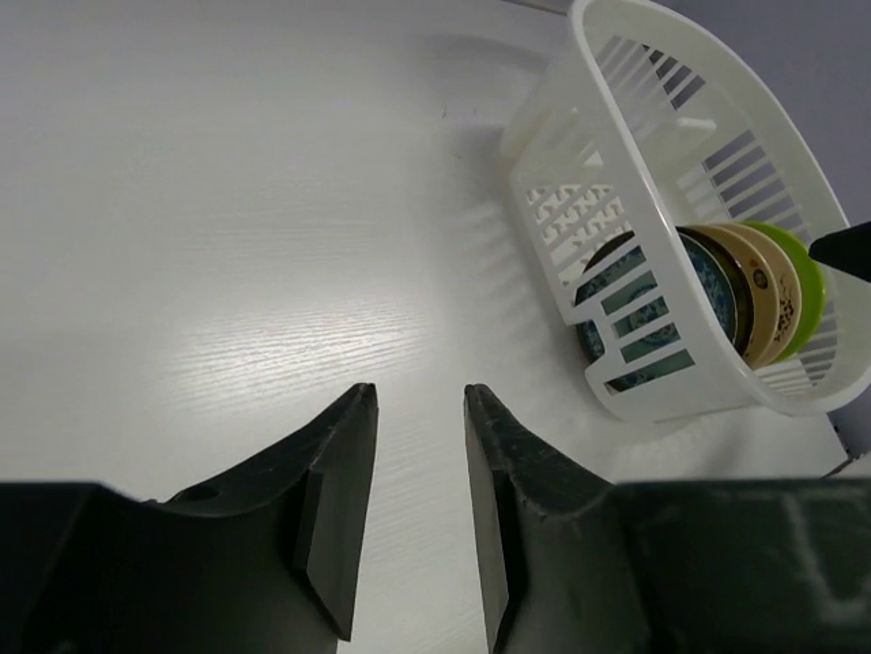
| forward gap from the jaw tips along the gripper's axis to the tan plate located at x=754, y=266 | 241 mm. |
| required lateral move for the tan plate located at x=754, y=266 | Right. |
